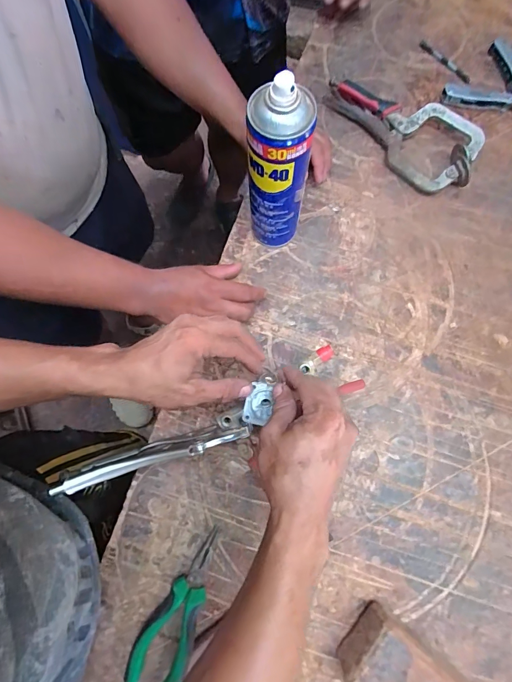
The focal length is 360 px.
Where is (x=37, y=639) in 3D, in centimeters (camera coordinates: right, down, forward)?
(-17.4, 23.8, 29.0)

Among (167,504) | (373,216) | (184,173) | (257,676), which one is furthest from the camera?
(184,173)

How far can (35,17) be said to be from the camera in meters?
0.34

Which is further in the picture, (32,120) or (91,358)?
(32,120)

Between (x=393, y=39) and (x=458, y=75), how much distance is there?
0.382ft

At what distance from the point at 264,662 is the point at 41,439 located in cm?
41.1

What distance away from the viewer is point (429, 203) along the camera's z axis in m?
0.52

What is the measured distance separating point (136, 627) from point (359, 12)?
91.1cm

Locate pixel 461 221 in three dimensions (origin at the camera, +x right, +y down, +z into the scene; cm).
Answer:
(29.3, -17.0, 51.7)

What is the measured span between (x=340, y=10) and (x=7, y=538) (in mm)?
799

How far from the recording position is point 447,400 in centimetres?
45.8

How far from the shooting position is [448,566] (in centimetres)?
41.6

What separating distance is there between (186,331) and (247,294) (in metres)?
0.14

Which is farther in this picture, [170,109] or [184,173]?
[184,173]

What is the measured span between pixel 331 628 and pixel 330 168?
22.84 inches

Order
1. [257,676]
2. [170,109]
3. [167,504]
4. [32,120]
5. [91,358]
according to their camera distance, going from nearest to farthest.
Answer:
[257,676] < [91,358] < [32,120] < [167,504] < [170,109]

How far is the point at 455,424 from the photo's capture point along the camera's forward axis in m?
0.45

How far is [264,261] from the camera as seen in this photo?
500 mm

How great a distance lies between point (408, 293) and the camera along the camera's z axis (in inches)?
19.24

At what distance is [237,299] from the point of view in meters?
0.44

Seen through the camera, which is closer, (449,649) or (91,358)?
(91,358)

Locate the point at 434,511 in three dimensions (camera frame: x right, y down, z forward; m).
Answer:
(0.210, 0.201, 0.428)

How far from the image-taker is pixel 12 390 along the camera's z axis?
312mm
